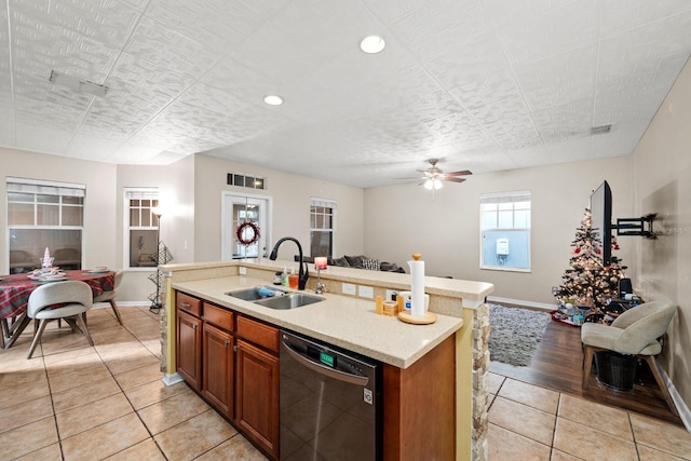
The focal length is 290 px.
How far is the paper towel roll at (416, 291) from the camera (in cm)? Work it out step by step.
Opposite edges: (415, 260), (418, 316)
Actual size ≈ 31.4 cm
Size in pixels = √((418 − 415)² + (316 − 260)²) = 56 px
Depth = focal length × actual size ÷ size in pixels = 290 × 31.4 ÷ 56 = 162.6 cm
